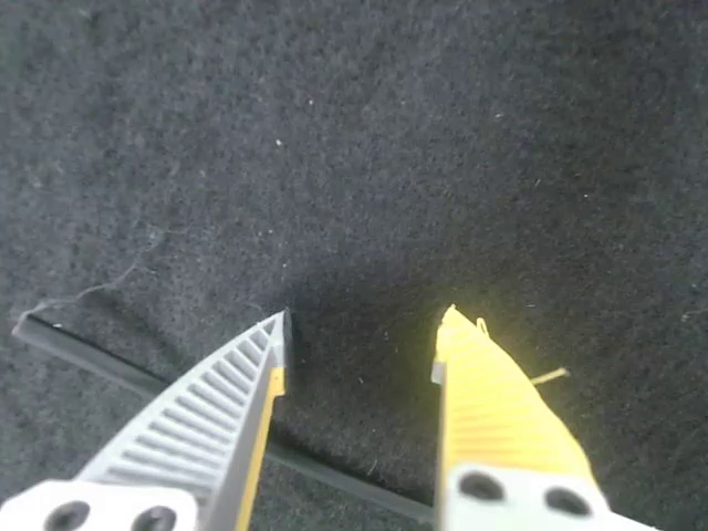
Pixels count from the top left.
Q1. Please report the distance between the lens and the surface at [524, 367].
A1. approx. 0.149 metres

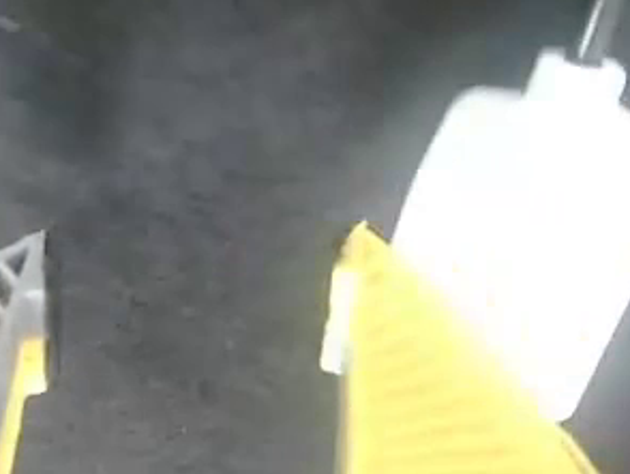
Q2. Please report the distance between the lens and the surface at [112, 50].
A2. approx. 0.119 metres

